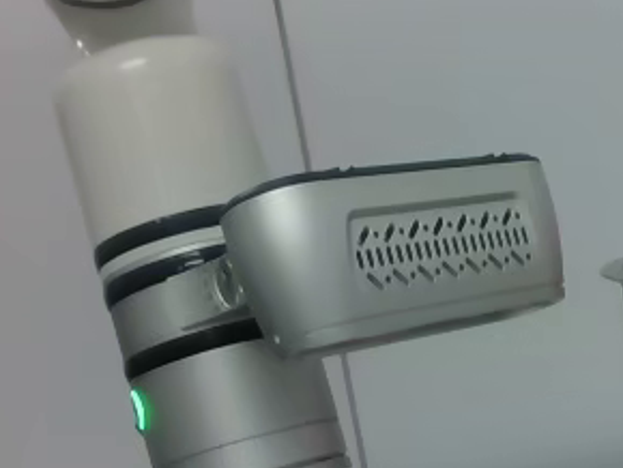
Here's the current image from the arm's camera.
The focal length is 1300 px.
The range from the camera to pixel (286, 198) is 392 mm.
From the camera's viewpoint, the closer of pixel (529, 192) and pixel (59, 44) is pixel (529, 192).
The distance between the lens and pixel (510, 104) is 861 mm.
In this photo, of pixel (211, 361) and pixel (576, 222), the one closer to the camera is pixel (211, 361).
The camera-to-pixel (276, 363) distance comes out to 430 mm.
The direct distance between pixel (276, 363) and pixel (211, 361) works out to 21 mm.
